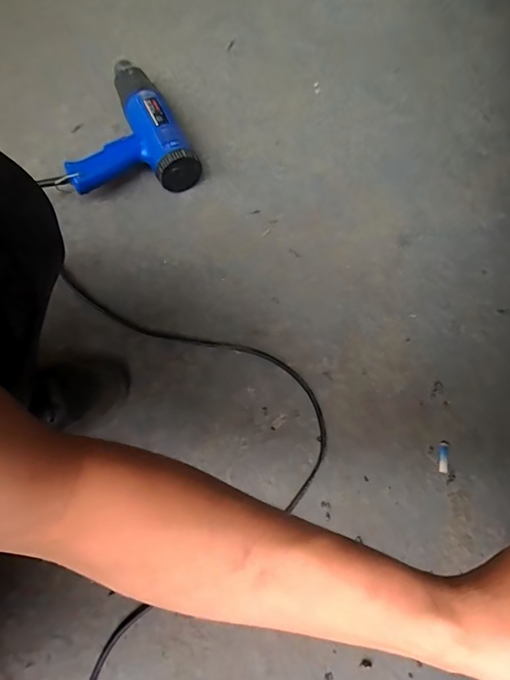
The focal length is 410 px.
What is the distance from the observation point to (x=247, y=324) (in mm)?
597

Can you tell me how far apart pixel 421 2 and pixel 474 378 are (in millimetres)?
736

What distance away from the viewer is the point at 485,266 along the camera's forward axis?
2.048 feet

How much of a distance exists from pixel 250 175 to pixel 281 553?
59.4 centimetres

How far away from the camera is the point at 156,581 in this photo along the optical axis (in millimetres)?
235

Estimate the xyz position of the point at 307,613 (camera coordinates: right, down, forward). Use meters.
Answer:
(0.028, 0.145, 0.220)

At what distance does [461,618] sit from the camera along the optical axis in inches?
7.69

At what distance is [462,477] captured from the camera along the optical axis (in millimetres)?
531

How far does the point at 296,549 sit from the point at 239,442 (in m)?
0.33

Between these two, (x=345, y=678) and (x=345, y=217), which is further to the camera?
(x=345, y=217)

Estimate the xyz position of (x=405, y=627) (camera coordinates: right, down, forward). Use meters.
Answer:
(0.072, 0.138, 0.199)

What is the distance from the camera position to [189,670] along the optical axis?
46.6cm

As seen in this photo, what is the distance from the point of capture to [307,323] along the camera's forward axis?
0.60 metres

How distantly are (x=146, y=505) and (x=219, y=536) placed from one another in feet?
0.15

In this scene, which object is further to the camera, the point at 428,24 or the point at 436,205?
the point at 428,24

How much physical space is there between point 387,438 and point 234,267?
0.33 metres

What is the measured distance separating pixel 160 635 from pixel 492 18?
46.75 inches

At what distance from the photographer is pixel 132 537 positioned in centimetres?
23.5

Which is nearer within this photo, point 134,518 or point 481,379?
point 134,518

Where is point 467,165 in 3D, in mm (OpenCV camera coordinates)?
(354, -291, 691)

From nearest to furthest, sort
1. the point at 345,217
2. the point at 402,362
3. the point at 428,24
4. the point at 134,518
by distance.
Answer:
the point at 134,518
the point at 402,362
the point at 345,217
the point at 428,24

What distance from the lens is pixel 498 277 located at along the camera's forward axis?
61.8cm

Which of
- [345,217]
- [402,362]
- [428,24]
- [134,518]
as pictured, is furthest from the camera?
[428,24]
